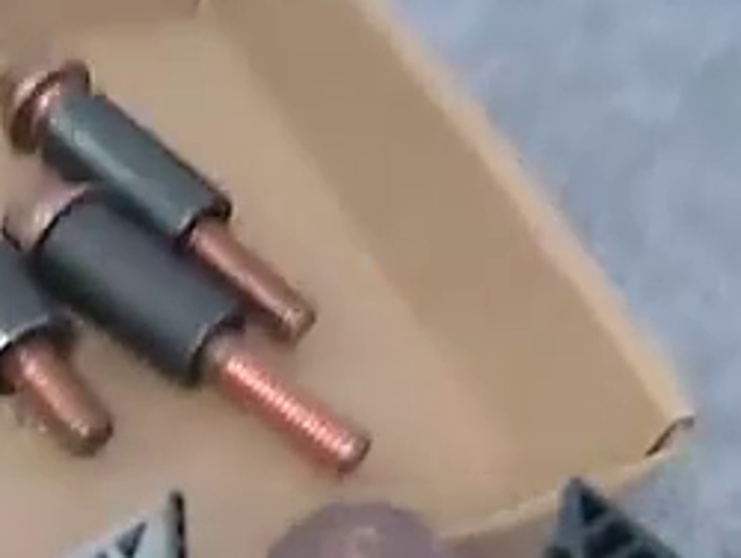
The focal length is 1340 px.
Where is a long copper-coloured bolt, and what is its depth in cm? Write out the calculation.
Pixel: (51, 111)
Edge pixels: (8, 69), (301, 337)
Span in the image = √((301 − 8)² + (337 − 69)²) = 397 px
Actual span ≈ 7.4 cm
Distance = focal length × actual span ÷ span in the image = 1340 × 7.4 ÷ 397 = 25.0 cm
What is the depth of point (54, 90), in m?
0.249
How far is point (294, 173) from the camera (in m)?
0.279
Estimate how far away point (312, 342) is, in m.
0.251
